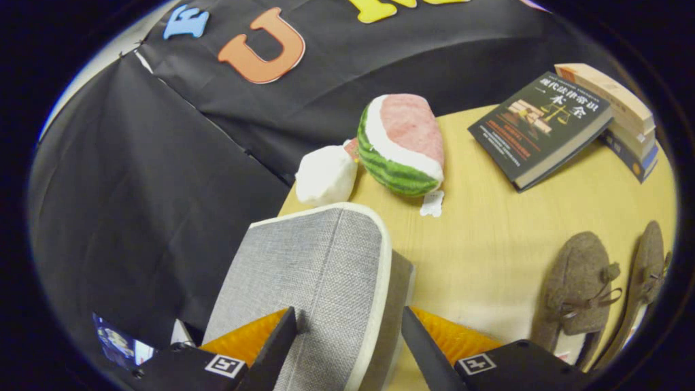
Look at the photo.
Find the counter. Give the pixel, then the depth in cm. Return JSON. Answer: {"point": [491, 241], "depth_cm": 24.3}
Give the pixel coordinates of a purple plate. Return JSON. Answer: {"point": null}
